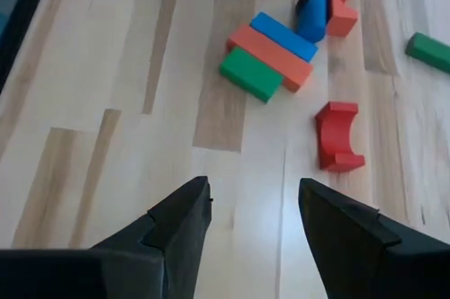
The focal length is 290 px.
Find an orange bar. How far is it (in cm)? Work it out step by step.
Location: (252, 41)
Edges: (231, 34), (305, 80)
Apparent size = √((305 − 231)² + (80 − 34)²) = 87 px
True size ≈ 9.0 cm
Distance from the camera = focal length × true size ÷ apparent size = 290 × 9.0 ÷ 87 = 30.0 cm
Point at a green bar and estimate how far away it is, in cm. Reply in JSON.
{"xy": [426, 48], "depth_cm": 32.6}
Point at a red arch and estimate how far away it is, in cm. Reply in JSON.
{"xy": [340, 160], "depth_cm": 25.3}
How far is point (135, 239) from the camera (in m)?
0.062
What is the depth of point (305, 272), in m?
0.247
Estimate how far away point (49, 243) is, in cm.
23.4
